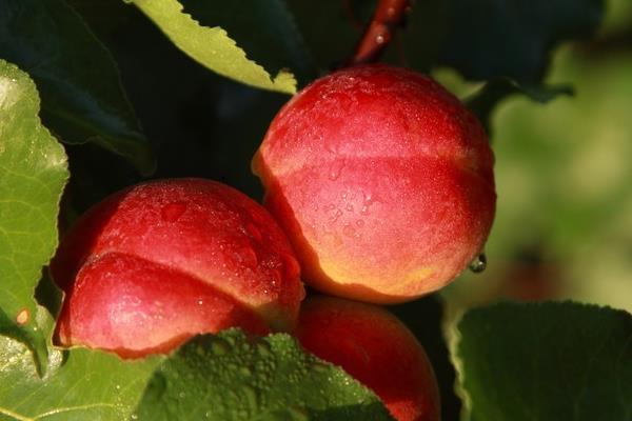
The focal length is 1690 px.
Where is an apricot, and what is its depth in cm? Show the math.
Location: (173, 269)
Endpoints: (55, 280), (293, 255)
Size in the image = √((293 - 55)² + (280 - 255)²) = 239 px
True size ≈ 4.5 cm
Distance from the camera = focal length × true size / size in the image = 1690 × 4.5 / 239 = 31.8 cm
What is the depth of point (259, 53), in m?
0.369
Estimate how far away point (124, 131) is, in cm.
34.7
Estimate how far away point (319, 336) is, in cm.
33.6
